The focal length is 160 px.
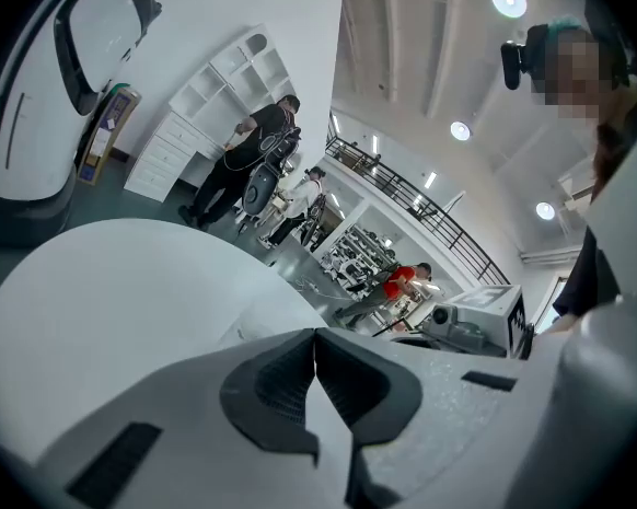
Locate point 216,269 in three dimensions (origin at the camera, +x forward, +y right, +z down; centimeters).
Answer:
(26.0, -17.9, 2.8)

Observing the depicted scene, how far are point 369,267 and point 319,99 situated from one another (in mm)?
4170

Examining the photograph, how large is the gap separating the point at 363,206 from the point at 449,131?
4094 millimetres

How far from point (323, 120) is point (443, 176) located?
5.323 meters

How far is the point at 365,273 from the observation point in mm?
4677

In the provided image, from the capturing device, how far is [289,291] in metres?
0.404

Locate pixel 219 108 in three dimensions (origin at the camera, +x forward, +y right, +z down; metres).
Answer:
(1.233, -1.050, -1.560)

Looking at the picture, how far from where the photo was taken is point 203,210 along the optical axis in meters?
1.410

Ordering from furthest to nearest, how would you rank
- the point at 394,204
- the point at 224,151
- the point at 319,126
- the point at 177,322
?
the point at 394,204 > the point at 319,126 > the point at 224,151 > the point at 177,322

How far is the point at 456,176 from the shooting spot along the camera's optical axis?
183.43 inches

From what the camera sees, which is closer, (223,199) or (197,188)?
(223,199)

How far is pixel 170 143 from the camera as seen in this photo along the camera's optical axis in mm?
872

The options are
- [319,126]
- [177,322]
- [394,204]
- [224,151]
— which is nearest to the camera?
[177,322]

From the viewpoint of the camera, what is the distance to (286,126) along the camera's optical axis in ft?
3.925

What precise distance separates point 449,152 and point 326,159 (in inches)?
172.19

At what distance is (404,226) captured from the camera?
4.319 metres

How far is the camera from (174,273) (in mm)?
182

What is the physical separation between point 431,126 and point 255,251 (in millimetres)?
6760

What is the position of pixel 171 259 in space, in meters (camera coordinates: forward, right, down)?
(0.189, -0.211, 0.010)

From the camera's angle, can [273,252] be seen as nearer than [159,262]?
No

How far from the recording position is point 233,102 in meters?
1.279

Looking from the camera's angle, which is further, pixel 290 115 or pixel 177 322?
pixel 290 115

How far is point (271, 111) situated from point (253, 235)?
1.869 m
